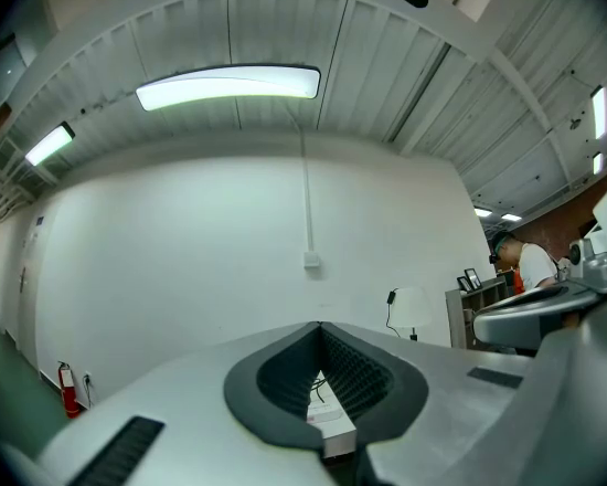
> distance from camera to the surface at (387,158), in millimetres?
~1362 millimetres
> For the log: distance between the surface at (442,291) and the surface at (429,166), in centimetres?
~135.5 centimetres
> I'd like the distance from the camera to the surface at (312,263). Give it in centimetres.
~91.2 centimetres
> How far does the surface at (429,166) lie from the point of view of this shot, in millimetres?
~1436 millimetres
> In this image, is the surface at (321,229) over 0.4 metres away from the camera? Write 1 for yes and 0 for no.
1
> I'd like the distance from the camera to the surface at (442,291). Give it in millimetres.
~967 millimetres
